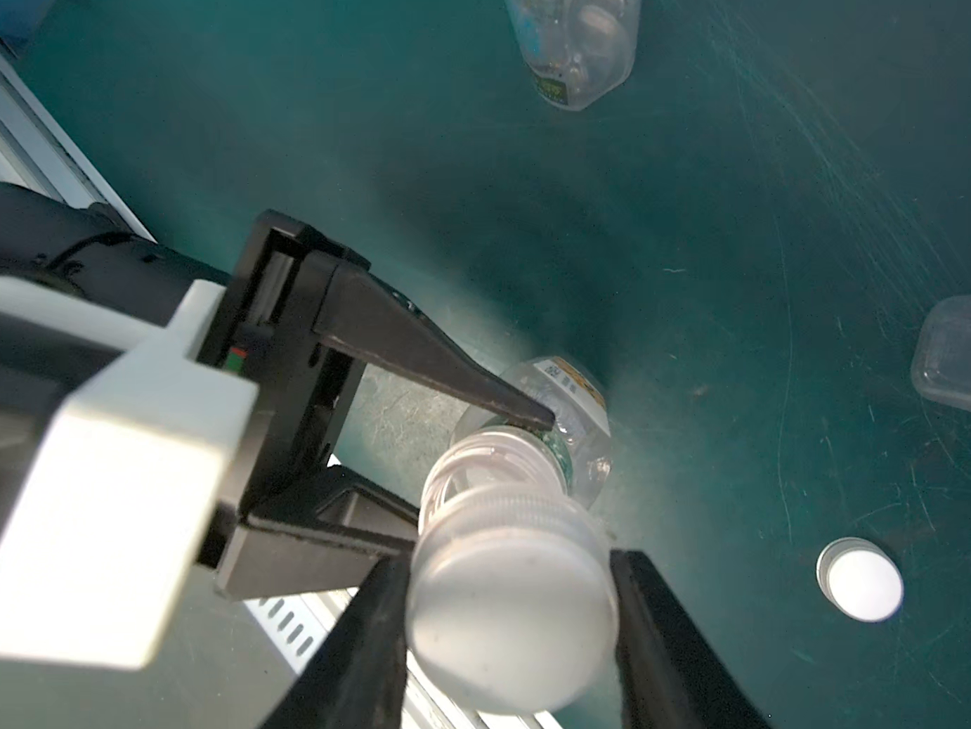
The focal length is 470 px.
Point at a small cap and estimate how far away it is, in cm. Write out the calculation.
Position in the image: (858, 575)
Edge pixels: (835, 605), (885, 554)
Size in pixels = √((885 − 835)² + (605 − 554)²) = 71 px
Real size ≈ 3.9 cm
Depth = focal length × real size / size in pixels = 470 × 3.9 / 71 = 25.8 cm
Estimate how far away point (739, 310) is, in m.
0.302
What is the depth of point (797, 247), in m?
0.297
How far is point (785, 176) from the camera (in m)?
0.299
